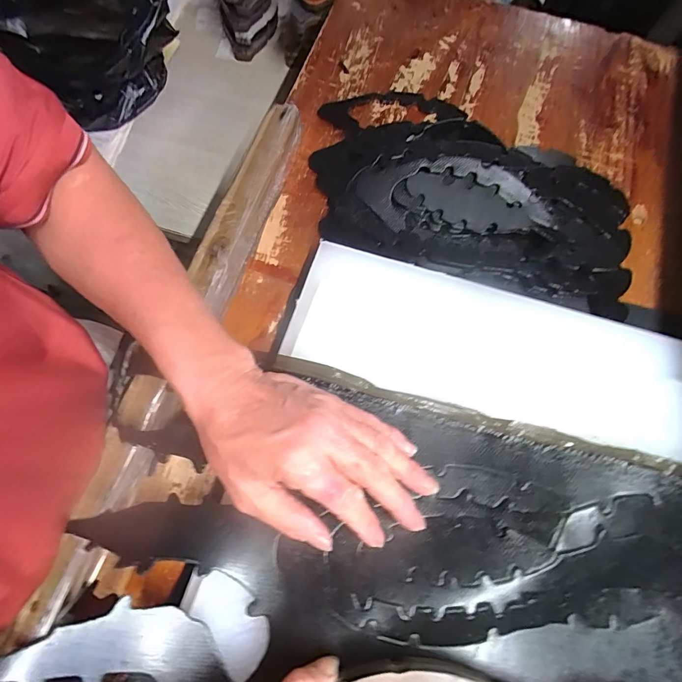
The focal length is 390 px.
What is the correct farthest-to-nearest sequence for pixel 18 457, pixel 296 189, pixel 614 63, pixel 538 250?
pixel 614 63 → pixel 296 189 → pixel 538 250 → pixel 18 457

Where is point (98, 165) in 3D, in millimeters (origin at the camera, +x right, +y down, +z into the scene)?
(-178, -129, 285)

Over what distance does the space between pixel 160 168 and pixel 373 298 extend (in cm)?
49.7

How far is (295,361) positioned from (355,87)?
0.36 metres

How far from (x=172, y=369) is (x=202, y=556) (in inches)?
4.86

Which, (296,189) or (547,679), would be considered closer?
(547,679)

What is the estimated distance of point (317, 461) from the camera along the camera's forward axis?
23.1cm

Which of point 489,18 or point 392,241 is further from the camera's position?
point 489,18

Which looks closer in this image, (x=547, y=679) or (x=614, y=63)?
(x=547, y=679)

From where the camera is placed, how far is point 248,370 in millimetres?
278

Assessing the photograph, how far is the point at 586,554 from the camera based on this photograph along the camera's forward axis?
251 mm

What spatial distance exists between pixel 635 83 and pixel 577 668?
0.61 m

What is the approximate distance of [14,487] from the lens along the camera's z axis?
22.8 cm

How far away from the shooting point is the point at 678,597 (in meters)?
0.26

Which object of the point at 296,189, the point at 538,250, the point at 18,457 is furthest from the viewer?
the point at 296,189

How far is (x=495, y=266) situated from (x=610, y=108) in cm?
28.6

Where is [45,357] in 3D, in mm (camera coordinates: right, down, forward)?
(-222, 12, 291)

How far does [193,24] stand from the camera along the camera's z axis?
784 millimetres

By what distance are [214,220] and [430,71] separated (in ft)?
1.09

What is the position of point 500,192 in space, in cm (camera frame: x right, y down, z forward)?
(15.5, -14.3, 37.5)

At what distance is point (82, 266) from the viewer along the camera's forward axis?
0.900 feet

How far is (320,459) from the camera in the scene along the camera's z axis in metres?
0.23

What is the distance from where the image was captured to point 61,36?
0.67 meters
